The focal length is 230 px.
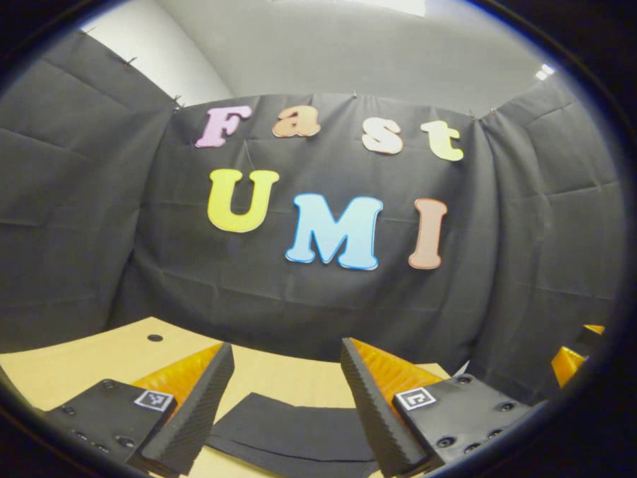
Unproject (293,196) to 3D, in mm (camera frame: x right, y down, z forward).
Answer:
(-113, -229, 1052)

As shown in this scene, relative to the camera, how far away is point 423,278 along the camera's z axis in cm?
87.6

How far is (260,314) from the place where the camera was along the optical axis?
941mm

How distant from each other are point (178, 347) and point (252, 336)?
40.4cm

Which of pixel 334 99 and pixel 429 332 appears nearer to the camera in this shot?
pixel 429 332

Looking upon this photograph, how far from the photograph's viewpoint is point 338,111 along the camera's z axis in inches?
44.36

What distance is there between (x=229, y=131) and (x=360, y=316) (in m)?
1.39

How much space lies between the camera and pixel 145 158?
1.15m

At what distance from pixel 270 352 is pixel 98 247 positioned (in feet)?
3.81

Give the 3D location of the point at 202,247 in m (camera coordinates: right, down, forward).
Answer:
(-0.583, 0.049, 1.036)

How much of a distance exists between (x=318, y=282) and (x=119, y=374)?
84.0 centimetres

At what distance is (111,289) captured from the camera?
894 mm

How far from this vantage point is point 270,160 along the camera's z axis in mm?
1116

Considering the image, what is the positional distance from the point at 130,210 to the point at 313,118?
4.343 ft

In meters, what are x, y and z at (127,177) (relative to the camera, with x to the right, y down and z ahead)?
(-1.220, -0.467, 1.025)

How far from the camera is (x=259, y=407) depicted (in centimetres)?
38.7

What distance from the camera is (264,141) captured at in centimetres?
115.2

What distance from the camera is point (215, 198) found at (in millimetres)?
1095

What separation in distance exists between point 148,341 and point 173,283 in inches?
20.87
